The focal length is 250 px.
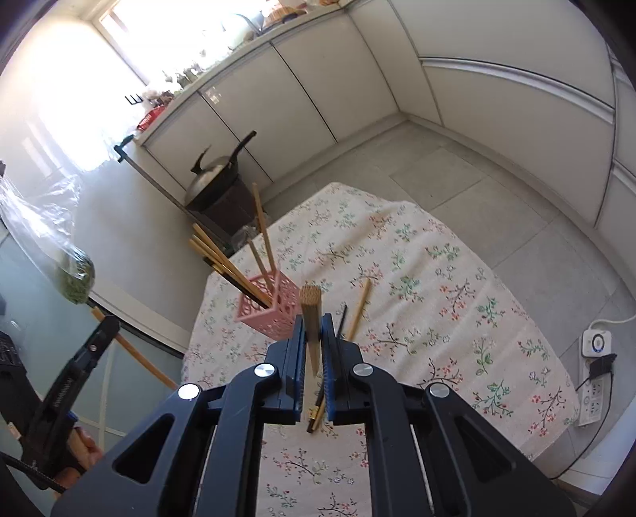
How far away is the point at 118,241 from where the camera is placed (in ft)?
2.000

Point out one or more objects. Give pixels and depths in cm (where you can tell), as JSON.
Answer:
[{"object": "table", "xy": [437, 299], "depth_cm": 29.7}, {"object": "power strip", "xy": [596, 382]}, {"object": "pink lattice holder", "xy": [275, 309], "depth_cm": 30.8}]

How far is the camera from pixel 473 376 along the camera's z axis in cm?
21.5

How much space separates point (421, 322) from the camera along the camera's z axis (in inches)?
11.48

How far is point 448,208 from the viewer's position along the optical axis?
687 mm

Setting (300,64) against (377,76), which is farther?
(377,76)

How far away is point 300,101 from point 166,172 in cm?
76.6

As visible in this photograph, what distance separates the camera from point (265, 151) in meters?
1.122

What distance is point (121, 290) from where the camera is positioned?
1.504 ft

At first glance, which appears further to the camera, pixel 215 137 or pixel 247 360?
pixel 215 137

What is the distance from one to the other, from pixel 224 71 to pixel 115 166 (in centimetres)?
62.7

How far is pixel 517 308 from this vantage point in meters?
0.230

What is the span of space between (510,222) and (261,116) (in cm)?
109.8

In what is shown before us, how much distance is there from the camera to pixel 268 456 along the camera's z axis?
0.899ft

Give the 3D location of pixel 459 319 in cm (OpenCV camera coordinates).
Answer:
(18.3, 7.2, 26.4)

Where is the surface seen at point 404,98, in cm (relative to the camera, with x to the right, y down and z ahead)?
(44.2, -80.1, 94.2)

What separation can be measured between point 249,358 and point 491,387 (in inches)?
14.94
